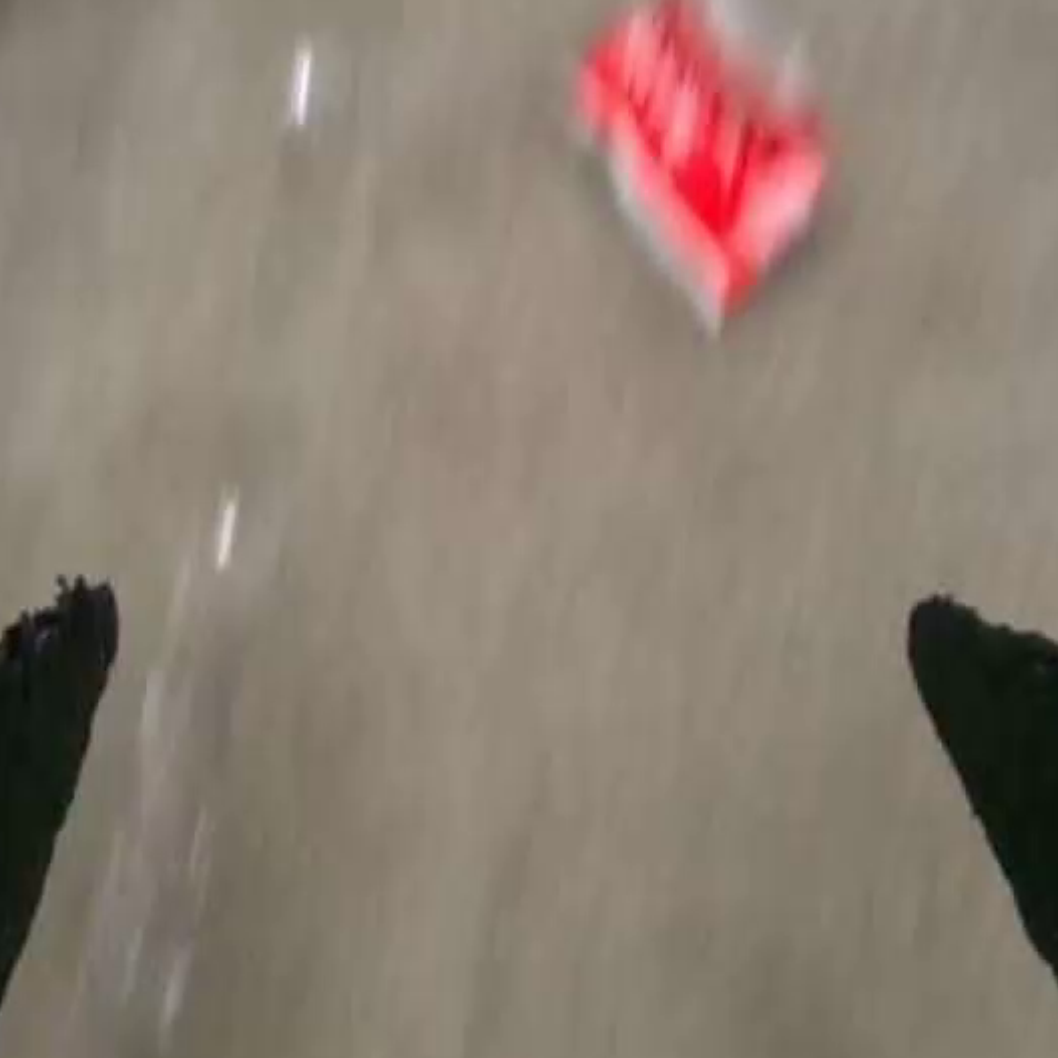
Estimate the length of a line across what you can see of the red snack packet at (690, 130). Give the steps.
Actual size ≈ 15.4 cm
Opposite edges: (608, 28), (787, 251)
Apparent size = √((787 - 608)² + (251 - 28)²) = 286 px
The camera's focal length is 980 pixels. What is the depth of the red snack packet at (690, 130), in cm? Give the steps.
Distance from the camera = focal length · actual size / apparent size = 980 · 15.4 / 286 = 52.8 cm
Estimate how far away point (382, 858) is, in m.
0.387
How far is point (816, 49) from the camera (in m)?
0.600
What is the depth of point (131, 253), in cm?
57.6
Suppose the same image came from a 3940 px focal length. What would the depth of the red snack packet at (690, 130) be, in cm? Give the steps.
Distance from the camera = focal length · actual size / apparent size = 3940 · 15.4 / 286 = 212.2 cm
